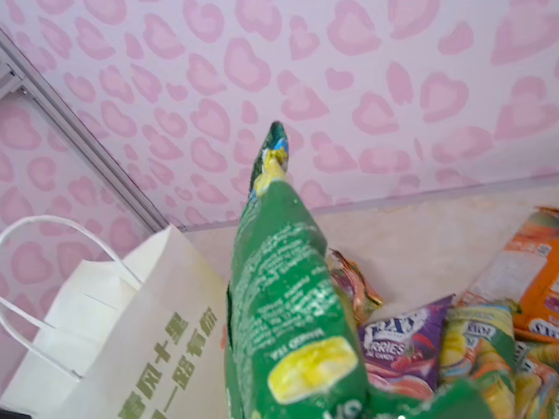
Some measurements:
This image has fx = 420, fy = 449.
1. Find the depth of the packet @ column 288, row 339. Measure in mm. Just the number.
84
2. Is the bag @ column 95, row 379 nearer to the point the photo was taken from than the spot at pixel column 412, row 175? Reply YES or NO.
YES
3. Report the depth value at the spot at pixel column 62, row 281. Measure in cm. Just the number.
78.4
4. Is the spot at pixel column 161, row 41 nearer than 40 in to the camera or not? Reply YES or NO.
YES
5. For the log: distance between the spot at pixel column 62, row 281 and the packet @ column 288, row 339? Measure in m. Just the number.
0.823
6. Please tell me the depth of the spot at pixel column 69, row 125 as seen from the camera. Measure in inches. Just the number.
31.9
